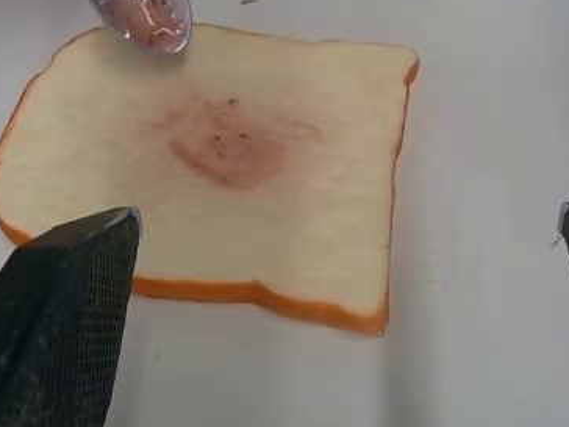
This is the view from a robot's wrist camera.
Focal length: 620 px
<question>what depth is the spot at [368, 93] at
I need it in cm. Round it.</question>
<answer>22 cm</answer>
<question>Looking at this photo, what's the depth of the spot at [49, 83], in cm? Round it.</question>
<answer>22 cm</answer>
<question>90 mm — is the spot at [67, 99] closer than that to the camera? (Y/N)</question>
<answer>N</answer>
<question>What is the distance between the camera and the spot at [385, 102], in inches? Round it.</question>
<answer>8 in</answer>
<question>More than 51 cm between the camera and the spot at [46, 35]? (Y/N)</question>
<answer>N</answer>
